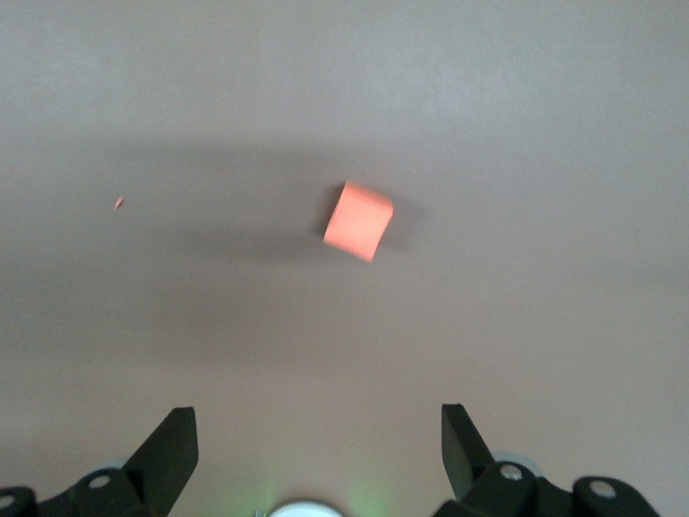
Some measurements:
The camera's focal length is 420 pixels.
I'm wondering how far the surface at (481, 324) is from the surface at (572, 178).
21.4 centimeters
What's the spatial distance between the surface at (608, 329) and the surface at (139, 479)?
59.8 centimeters
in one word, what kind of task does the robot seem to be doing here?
grasping
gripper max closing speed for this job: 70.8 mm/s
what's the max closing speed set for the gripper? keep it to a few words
70.8 mm/s
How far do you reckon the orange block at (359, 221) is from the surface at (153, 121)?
27.3 centimeters or so.
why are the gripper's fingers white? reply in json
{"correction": "the fingers aren't white, they're black"}
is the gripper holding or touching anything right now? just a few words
no, nothing
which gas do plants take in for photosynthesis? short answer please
carbon dioxide
